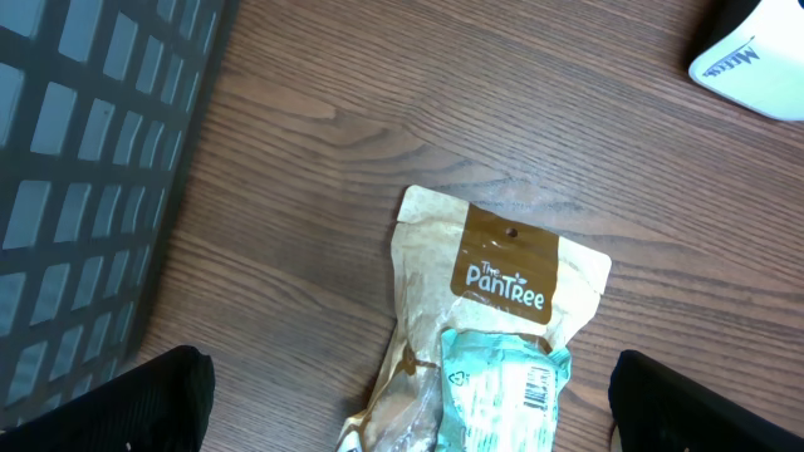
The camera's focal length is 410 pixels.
**Question:** Do you agree or disagree: the gripper isn't to the left of the barcode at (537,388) in the wrist camera image.
**Answer:** disagree

**Question:** Which half of the frame is the better place to drop a tool that must not touch the barcode, right or left?
**Answer:** left

